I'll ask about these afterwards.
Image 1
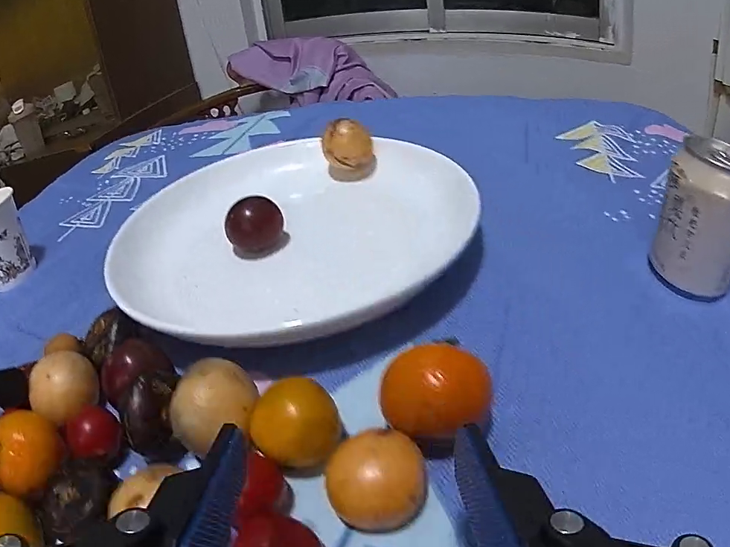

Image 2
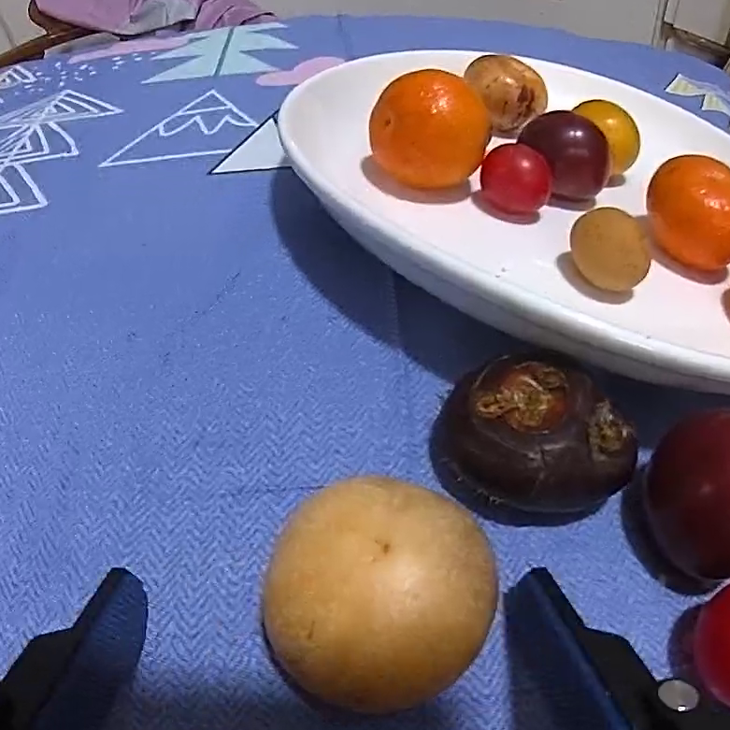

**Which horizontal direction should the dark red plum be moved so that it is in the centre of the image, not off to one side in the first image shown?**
right

